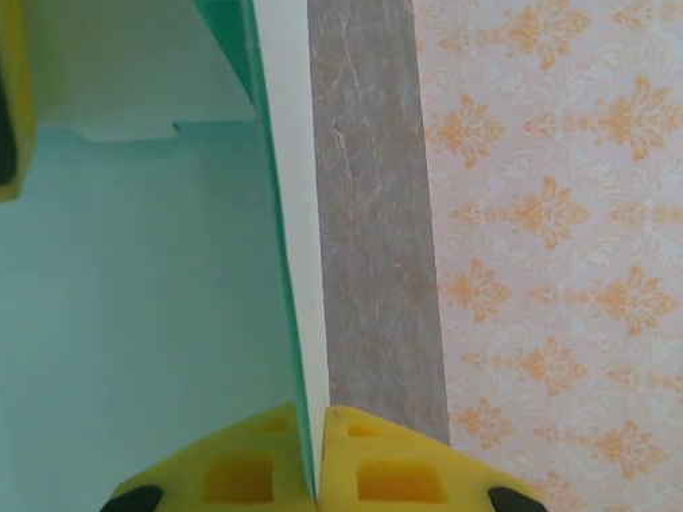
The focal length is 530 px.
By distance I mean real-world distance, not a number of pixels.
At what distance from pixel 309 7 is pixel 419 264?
9.44 inches

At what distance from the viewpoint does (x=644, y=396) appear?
45.3 cm

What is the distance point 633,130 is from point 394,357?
243 millimetres

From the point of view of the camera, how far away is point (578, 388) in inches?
18.71

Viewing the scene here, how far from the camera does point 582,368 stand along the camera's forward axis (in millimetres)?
467

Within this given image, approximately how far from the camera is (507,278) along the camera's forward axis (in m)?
0.47

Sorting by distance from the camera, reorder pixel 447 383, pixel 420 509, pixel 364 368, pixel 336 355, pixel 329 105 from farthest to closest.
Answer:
pixel 447 383
pixel 364 368
pixel 336 355
pixel 329 105
pixel 420 509

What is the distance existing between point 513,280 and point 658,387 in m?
0.14

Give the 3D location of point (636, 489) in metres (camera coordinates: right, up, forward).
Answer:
(0.262, -0.208, 0.485)

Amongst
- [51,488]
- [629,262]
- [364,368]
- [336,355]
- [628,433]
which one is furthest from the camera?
[628,433]

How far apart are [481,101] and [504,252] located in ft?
0.43

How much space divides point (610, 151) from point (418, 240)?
16.0 cm

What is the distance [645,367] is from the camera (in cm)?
44.3

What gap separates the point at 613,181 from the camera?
403 millimetres

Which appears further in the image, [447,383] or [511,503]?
[447,383]

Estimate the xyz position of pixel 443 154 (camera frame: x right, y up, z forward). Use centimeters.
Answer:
(8.8, 8.8, 45.1)

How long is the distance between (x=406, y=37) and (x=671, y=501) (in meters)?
0.46

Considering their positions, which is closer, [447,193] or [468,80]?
[468,80]

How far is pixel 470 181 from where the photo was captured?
0.45 metres

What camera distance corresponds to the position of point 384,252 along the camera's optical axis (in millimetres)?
379

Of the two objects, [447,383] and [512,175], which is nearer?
[512,175]

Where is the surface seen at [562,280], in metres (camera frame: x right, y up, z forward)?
(0.185, -0.020, 0.447)

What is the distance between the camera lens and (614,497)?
498mm
